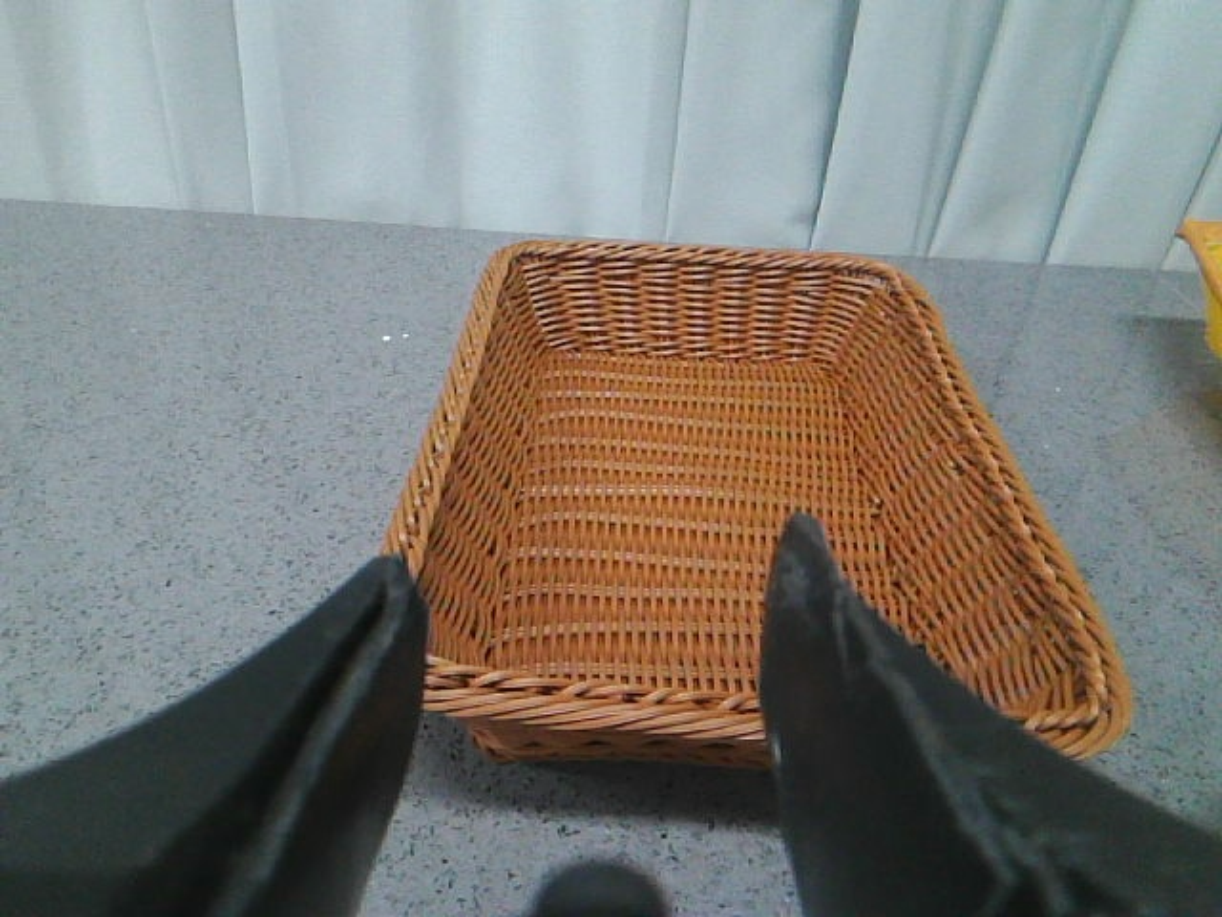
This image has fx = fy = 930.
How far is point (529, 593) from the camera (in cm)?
38.4
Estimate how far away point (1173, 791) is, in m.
0.338
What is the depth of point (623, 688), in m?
0.277
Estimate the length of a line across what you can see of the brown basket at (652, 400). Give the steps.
Actual span ~ 24.1 cm
Edges: (403, 495), (1042, 516)
Apparent span = sqrt((1042 - 403)**2 + (516 - 495)**2) = 639 px
